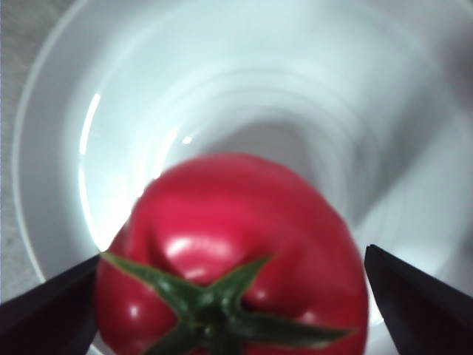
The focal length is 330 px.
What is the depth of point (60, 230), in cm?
14.2
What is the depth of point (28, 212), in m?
0.135
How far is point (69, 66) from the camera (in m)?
0.122
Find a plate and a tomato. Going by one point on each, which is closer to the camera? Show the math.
Plate: at (350, 94), depth ≈ 11.9 cm
Tomato: at (232, 221), depth ≈ 7.4 cm
Compare the depths: 7.4 < 11.9
Closer: tomato
